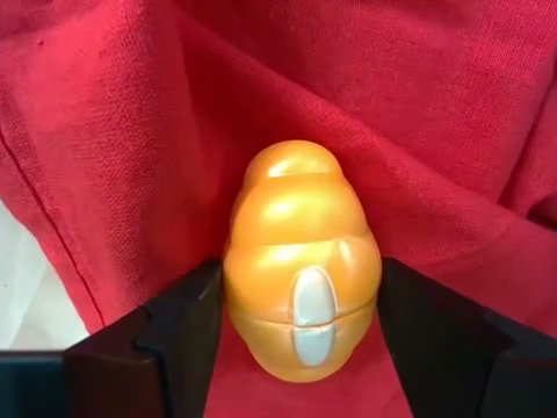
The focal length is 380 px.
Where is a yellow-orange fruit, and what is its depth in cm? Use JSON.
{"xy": [301, 262], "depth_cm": 8.0}
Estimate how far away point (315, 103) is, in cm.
8.7
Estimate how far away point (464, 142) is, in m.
0.10
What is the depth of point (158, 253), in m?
0.08
